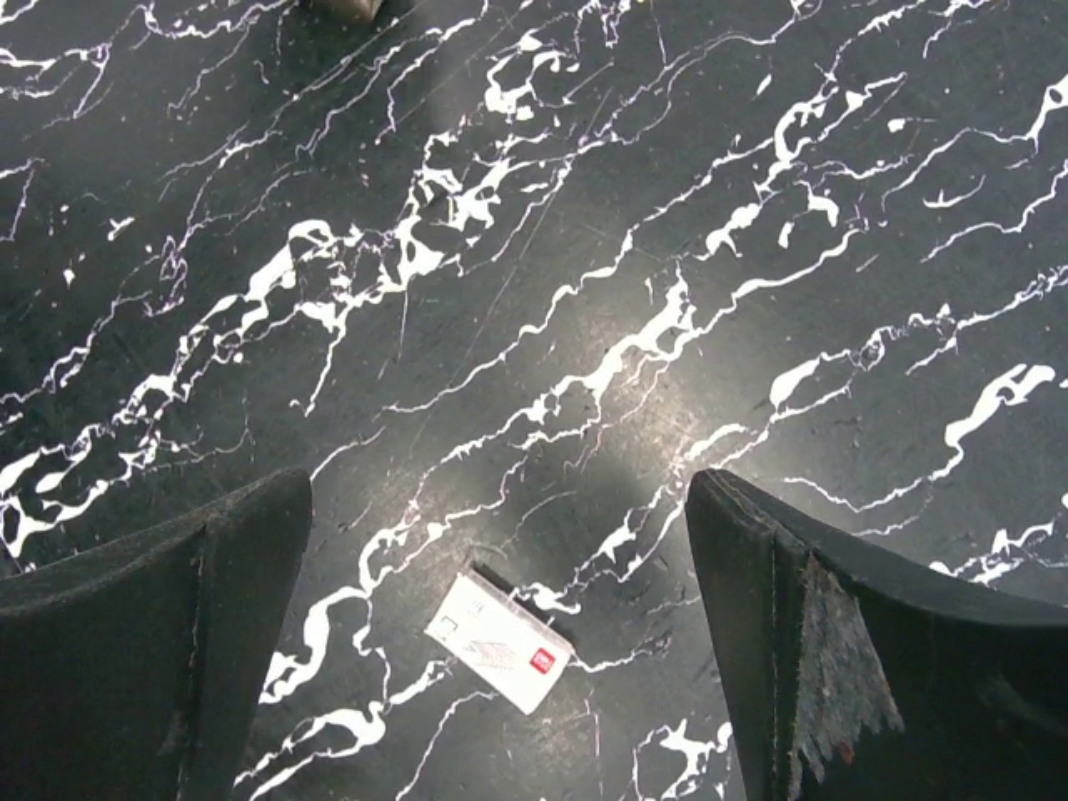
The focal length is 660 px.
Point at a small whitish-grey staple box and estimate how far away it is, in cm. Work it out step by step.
Position in the image: (479, 624)
Opposite edges: (444, 599), (554, 683)
Size in pixels = √((554 - 444)² + (683 - 599)²) = 138 px
True size ≈ 5.5 cm
Depth = focal length · true size / size in pixels = 660 · 5.5 / 138 = 26.3 cm
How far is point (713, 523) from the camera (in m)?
0.131
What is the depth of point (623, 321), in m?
0.289
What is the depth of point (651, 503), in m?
0.282
